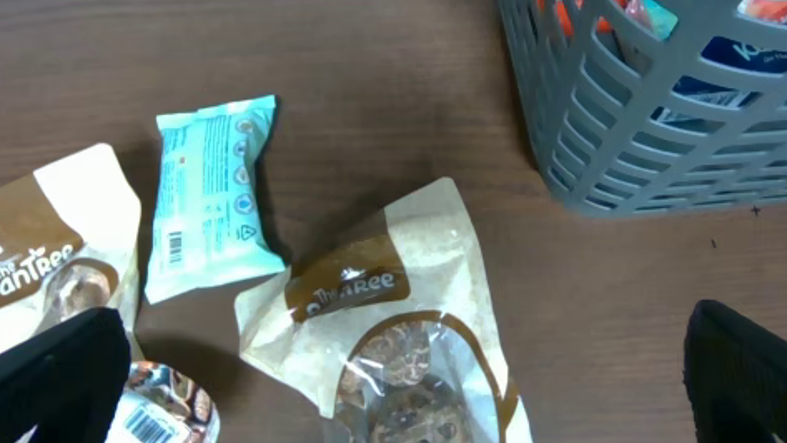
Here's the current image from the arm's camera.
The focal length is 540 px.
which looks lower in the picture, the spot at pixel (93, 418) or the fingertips The spot at pixel (93, 418) is lower in the picture.
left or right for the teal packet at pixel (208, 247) Easy: left.
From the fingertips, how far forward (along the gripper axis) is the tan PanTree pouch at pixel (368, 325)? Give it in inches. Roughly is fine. 6 in.
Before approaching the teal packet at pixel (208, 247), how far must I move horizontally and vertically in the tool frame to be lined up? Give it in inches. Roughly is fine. You'd move 4 in left and 5 in down.
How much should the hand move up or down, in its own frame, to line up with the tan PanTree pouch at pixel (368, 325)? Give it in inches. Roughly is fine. It's 5 in down.
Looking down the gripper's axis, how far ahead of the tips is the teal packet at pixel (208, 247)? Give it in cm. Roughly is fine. About 19 cm.
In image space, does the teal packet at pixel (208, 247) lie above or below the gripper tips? In the image, the teal packet at pixel (208, 247) is above the gripper tips.
